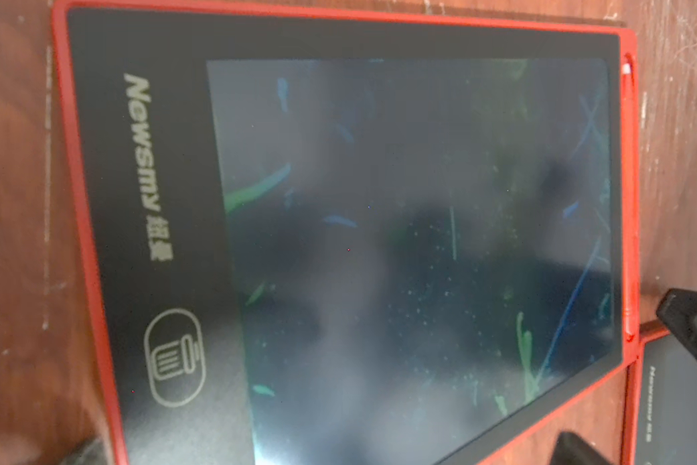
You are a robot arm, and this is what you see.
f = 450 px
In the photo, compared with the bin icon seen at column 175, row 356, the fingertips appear lower.
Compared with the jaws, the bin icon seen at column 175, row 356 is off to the left.
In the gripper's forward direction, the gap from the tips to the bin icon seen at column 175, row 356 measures 1.1cm.
